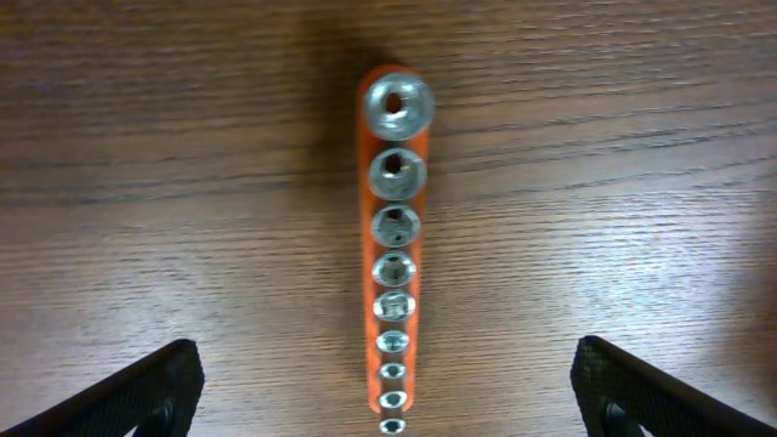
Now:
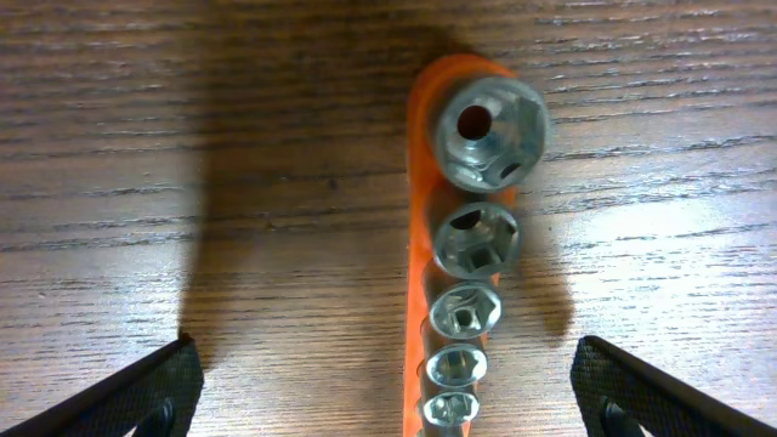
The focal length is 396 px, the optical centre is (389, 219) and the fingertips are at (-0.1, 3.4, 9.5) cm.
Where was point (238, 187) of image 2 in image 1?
[247, 154]
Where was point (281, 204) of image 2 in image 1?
[275, 165]
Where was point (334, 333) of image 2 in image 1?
[316, 267]
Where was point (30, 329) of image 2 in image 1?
[95, 265]
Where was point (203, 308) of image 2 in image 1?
[218, 247]
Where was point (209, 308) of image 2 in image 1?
[223, 247]
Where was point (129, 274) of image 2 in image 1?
[167, 220]
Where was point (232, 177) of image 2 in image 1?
[243, 147]
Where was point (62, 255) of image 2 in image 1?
[125, 206]
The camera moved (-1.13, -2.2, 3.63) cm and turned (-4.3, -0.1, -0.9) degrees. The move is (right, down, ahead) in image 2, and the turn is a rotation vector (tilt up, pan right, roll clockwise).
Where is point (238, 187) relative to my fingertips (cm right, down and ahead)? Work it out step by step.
Match in image 1: (247, 154)
Lens distortion: small
With the camera's turn undone = (247, 154) rotated by (4.3, 0.1, 0.9) degrees = (247, 121)
Parallax in y = 121 − 187 = -66 px
Pixels from centre = 121 − 219 = -98 px
Depth = (focal length × move down − pixels from centre × move ahead) / parallax = (396 × (-2.2) − (-98) × 3.63) / (-66) = (-871.2 − (-355.74)) / (-66) = -515.46 / (-66) = 7.8 cm
Right of the camera = (x − centre x) × depth / focal length = (238 − 389) × 7.8 / 396 = -3.0 cm
Down from the camera = (y − centre y) × depth / focal length = (187 − 219) × 7.8 / 396 = -0.6 cm
From the fingertips = (right, down, depth) − fingertips = (-3.0, -0.6, 7.8) − (-0.1, 3.4, 9.5) = (-2.9, -4.0, -1.7) cm
Would closing now pinch that exact spot? no
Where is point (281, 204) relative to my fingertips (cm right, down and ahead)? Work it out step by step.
Match in image 1: (275, 165)
Lens distortion: small
With the camera's turn undone = (275, 165) rotated by (4.3, 0.1, 0.9) degrees = (275, 133)
Parallax in y = 133 − 204 = -71 px
Pixels from centre = 133 − 219 = -86 px
Depth = (focal length × move down − pixels from centre × move ahead) / parallax = (396 × (-2.2) − (-86) × 3.63) / (-71) = (-871.2 − (-312.18)) / (-71) = -559.02 / (-71) = 7.9 cm
Right of the camera = (x − centre x) × depth / focal length = (281 − 389) × 7.9 / 396 = -2.2 cm
Down from the camera = (y − centre y) × depth / focal length = (204 − 219) × 7.9 / 396 = -0.3 cm
From the fingertips = (right, down, depth) − fingertips = (-2.2, -0.3, 7.9) − (-0.1, 3.4, 9.5) = (-2.1, -3.7, -1.6) cm
Would closing now pinch that exact spot? no
